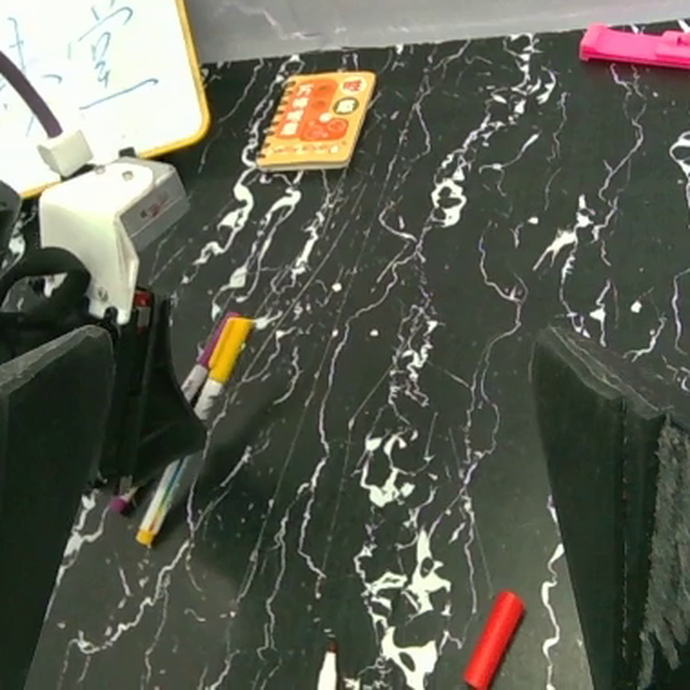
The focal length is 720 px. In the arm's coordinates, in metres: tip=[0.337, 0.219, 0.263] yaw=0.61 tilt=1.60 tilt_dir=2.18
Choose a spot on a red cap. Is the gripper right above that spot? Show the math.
Red cap: pixel (509, 607)
Where the gripper would land: (514, 619)
Gap right in the picture ~ -0.002 m
Gap up in the picture ~ 0.005 m
Picture right, in the arm's axes = (cos(yaw), sin(yaw)) = (cos(0.61), sin(0.61)) = (0.820, 0.573)
Picture up, in the arm's axes = (-sin(yaw), cos(yaw)) = (-0.573, 0.820)
Move = gap right * picture right + gap up * picture up = -0.002 * (0.820, 0.573) + 0.005 * (-0.573, 0.820) = (-0.005, 0.003) m
Target = tip + move = (0.337, 0.219) + (-0.005, 0.003) = (0.332, 0.222) m
Length of the move = sqrt((-0.005)**2 + 0.003**2) = 0.006 m
Lined up (within 0.02 m)? 0.006 < 0.02, so yes
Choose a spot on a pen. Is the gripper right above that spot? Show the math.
Pen: pixel (238, 327)
Where the gripper would land: (514, 619)
Gap right in the picture ~ -0.154 m
Gap up in the picture ~ 0.195 m
Picture right, in the arm's axes = (cos(yaw), sin(yaw)) = (cos(0.61), sin(0.61)) = (0.820, 0.573)
Picture up, in the arm's axes = (-sin(yaw), cos(yaw)) = (-0.573, 0.820)
Move = gap right * picture right + gap up * picture up = -0.154 * (0.820, 0.573) + 0.195 * (-0.573, 0.820) = (-0.238, 0.072) m
Target = tip + move = (0.337, 0.219) + (-0.238, 0.072) = (0.099, 0.291) m
Length of the move = sqrt((-0.238)**2 + 0.072**2) = 0.249 m
Lined up (within 0.02 m)? 0.249 >= 0.02, so no
